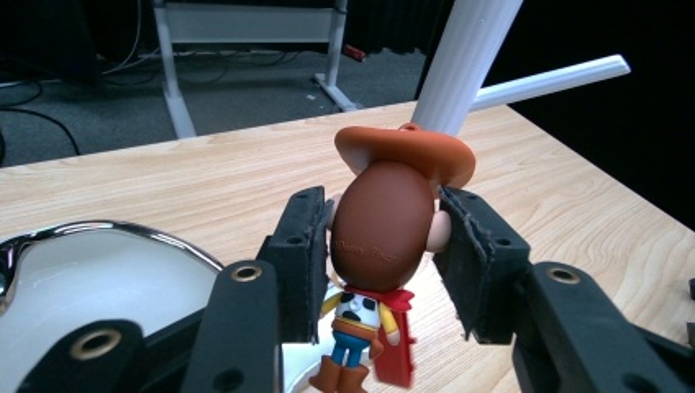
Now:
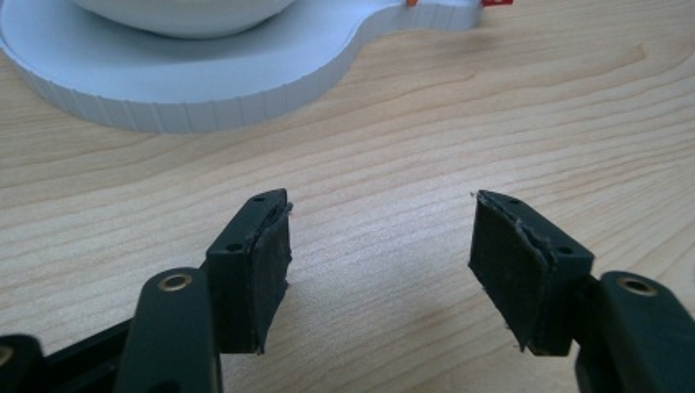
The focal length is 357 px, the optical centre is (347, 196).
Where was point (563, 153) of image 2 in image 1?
out of view
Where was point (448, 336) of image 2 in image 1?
out of view
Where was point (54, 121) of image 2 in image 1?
out of view
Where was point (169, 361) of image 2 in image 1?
on the gripper
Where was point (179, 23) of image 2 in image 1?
out of view
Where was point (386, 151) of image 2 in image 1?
out of view
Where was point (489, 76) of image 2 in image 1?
out of view
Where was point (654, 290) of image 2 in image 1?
on the gripper
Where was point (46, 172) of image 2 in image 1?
out of view
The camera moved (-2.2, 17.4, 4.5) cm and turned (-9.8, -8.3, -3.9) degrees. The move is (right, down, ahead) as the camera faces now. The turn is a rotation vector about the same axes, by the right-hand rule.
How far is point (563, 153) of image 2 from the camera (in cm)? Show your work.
Match in image 1: out of view, so can't triangulate
Estimated depth ≈ 16.5 cm
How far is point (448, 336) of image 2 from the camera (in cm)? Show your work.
Match in image 1: out of view, so can't triangulate
Estimated depth ≈ 11.0 cm
